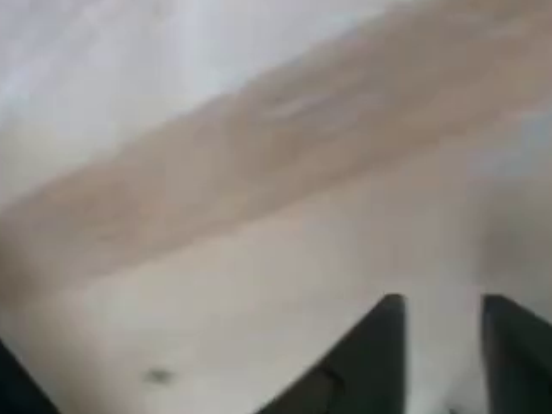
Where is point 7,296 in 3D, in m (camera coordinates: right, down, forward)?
(-0.070, 0.024, 0.164)

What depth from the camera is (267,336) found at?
140 millimetres

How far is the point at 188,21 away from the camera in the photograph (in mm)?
117

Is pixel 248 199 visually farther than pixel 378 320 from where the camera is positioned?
Yes

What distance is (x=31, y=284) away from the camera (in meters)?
0.16

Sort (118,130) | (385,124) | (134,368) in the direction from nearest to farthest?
(385,124) < (118,130) < (134,368)

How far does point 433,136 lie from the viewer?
0.11 m

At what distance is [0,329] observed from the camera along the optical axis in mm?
169

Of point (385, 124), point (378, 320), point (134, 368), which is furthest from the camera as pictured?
point (134, 368)

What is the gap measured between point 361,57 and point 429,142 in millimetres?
21

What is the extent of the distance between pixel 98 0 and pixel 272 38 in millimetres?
37

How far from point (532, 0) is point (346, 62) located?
3.6 centimetres

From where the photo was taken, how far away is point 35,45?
13.1cm

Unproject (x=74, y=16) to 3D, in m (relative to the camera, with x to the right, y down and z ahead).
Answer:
(-0.041, -0.039, 0.125)

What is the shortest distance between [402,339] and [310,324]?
0.159 ft

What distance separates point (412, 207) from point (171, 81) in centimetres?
5.7

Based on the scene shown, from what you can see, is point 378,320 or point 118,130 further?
point 118,130

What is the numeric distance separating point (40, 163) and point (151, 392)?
67mm

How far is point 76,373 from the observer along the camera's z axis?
0.17 metres

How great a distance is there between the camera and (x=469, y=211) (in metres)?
0.11

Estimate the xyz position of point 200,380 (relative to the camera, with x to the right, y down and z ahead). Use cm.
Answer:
(-1.9, 4.6, 15.4)

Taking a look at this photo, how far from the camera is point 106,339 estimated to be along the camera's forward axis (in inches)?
6.25

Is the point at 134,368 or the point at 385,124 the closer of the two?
the point at 385,124
